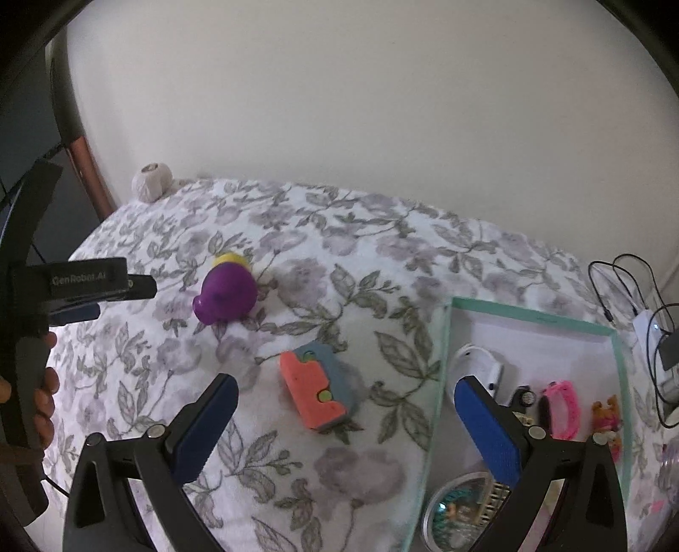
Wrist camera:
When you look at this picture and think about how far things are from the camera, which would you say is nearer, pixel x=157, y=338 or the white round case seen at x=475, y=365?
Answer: The white round case seen at x=475, y=365.
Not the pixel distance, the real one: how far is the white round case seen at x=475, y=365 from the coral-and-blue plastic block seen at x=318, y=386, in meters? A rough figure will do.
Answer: Roughly 0.14 m.
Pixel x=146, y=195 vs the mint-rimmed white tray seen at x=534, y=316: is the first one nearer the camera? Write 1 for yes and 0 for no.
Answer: 0
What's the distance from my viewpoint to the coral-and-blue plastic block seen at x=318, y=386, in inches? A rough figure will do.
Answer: Roughly 8 in.
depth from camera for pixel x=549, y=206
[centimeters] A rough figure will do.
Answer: Roughly 30 cm.
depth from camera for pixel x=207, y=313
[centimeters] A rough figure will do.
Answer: Roughly 23 cm.
